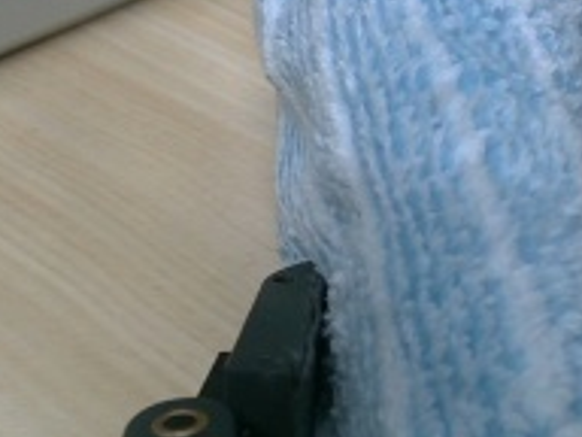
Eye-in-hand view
Looking at this photo, what's the depth of the blue striped cloth located at (495, 210)? Tell me briefly.
About 6.6 cm from the camera.

4 cm: is point (165, 429) farther than that from the camera? Answer yes or no.
yes

Estimate, in the real 3D scene, the distance from the blue striped cloth located at (495, 210) to point (480, 65). Tell me briefly.
Close to 1.9 cm.

